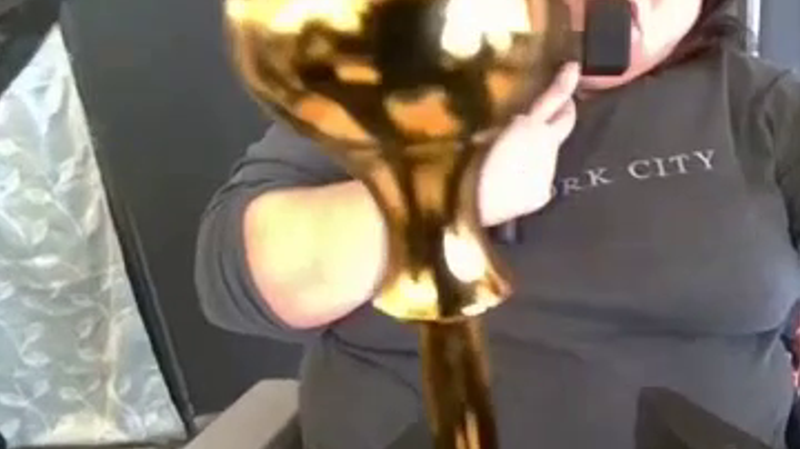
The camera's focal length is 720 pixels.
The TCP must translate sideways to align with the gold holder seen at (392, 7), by 2.0 centimeters left.
